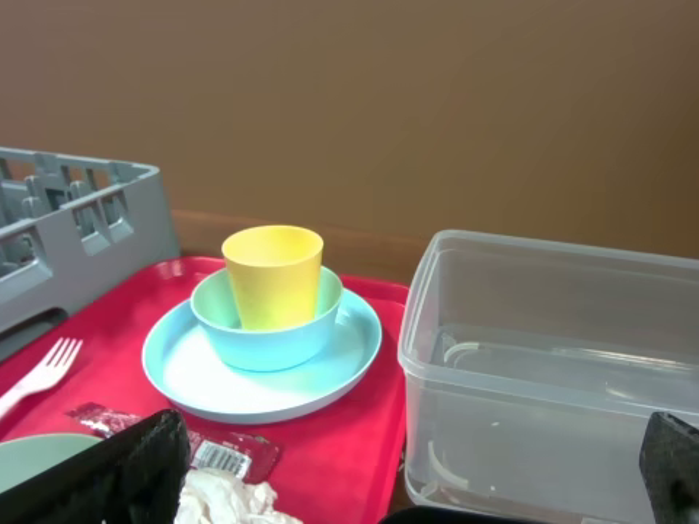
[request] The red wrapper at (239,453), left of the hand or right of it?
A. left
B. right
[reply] A
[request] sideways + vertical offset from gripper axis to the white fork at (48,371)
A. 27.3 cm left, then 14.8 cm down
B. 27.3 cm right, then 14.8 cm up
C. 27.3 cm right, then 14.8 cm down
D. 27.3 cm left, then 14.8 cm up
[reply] A
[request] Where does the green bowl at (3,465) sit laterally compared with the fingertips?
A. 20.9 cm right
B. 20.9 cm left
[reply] B
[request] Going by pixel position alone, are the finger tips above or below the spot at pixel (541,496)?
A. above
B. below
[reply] A
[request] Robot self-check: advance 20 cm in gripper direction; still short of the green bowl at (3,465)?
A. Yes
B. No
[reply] B
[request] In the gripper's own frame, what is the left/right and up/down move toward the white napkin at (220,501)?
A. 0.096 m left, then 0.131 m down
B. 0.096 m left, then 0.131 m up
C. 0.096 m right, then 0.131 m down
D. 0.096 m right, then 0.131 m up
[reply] A
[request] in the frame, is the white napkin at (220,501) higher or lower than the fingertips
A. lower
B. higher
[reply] A
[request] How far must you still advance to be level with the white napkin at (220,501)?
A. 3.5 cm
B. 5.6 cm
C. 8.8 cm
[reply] C
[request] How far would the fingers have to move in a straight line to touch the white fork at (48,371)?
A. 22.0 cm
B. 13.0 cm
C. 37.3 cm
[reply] C
